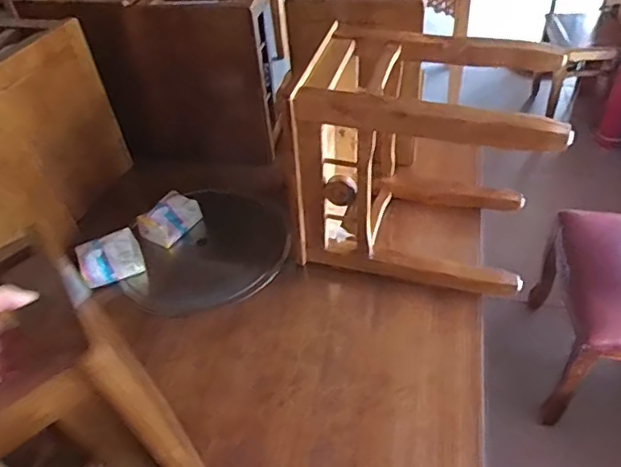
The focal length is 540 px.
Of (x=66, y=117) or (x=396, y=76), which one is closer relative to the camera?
(x=396, y=76)

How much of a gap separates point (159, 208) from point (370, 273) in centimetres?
47.7

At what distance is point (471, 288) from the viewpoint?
102.5 centimetres

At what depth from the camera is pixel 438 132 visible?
0.856 metres

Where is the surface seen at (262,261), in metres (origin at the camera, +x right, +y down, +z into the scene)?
(-0.110, 0.064, 1.240)

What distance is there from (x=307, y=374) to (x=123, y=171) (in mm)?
735

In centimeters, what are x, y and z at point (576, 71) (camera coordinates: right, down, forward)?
(125.0, -76.2, 254.8)

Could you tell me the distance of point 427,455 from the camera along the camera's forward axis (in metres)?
0.804

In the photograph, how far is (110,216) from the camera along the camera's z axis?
137.1cm

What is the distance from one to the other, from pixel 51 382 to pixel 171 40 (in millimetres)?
986

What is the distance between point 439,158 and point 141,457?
3.636 feet

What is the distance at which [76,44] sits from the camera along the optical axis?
1.107 meters

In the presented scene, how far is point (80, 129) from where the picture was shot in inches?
47.78

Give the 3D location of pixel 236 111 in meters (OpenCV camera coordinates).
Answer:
(-0.194, -0.318, 1.412)

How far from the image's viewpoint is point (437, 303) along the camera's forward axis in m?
1.046

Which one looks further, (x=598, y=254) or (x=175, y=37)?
(x=598, y=254)

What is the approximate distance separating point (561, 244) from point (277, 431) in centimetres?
114.1

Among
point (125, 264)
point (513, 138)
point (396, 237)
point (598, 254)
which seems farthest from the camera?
point (598, 254)

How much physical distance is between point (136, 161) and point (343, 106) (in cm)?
68.6

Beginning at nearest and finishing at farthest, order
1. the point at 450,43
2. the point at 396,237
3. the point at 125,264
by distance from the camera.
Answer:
the point at 450,43 < the point at 125,264 < the point at 396,237

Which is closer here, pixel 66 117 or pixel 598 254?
pixel 66 117

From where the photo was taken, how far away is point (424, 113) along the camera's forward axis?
2.714ft

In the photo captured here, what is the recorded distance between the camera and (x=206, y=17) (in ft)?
4.098
